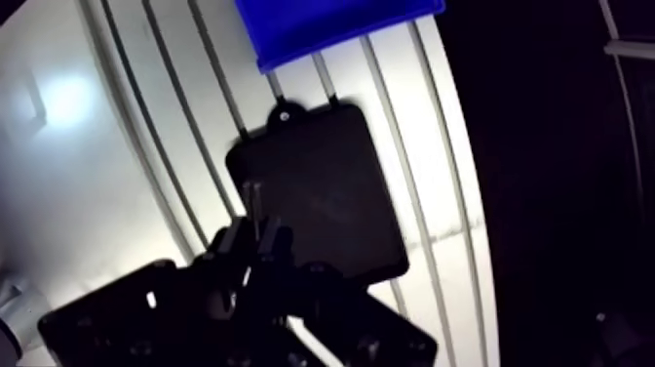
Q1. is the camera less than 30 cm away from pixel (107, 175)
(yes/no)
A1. no

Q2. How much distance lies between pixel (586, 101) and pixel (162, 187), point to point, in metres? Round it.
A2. roughly 1.54 m

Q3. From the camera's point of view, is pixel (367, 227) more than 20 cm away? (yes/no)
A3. yes

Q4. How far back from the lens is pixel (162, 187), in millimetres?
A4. Approximately 411 mm.

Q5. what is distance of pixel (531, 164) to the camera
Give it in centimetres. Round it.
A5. Approximately 131 cm.

